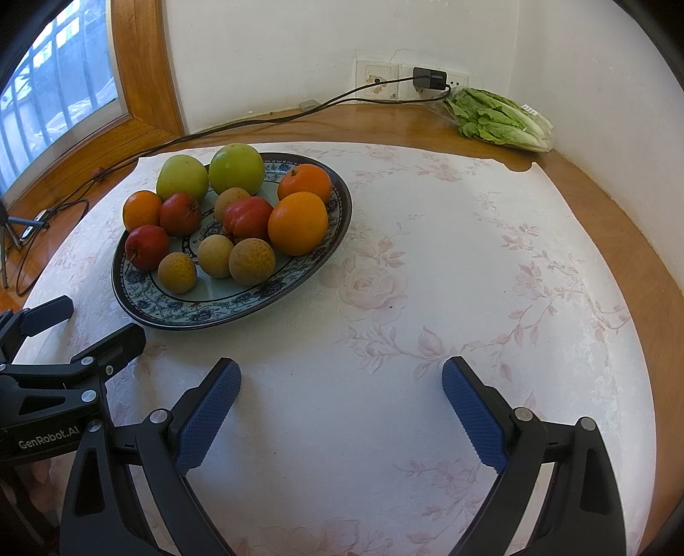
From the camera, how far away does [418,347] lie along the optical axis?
0.401 ft

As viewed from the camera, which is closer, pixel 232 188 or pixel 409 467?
pixel 409 467

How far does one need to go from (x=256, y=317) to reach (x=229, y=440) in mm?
65

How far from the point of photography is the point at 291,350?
0.122 m

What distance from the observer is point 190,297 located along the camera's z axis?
0.133m

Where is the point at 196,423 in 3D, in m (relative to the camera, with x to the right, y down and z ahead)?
(-0.046, 0.043, 0.065)

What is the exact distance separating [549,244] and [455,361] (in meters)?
0.151

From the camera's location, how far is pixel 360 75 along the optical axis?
1.244 ft

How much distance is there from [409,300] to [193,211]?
0.498ft

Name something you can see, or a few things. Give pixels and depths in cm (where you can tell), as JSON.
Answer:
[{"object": "wall plug", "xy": [430, 79], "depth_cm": 35.0}, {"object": "black cable", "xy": [238, 123]}, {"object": "blue-patterned oval plate", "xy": [222, 310], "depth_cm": 12.3}]

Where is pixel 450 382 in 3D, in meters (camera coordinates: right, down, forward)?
(0.046, 0.040, 0.100)

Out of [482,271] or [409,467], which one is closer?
[409,467]

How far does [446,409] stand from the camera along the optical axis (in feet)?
0.336

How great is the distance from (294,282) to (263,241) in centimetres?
3.6

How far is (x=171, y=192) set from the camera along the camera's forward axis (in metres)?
0.154

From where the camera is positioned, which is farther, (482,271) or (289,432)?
(482,271)

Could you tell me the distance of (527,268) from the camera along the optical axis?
150 mm

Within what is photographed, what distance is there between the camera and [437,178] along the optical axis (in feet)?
0.727
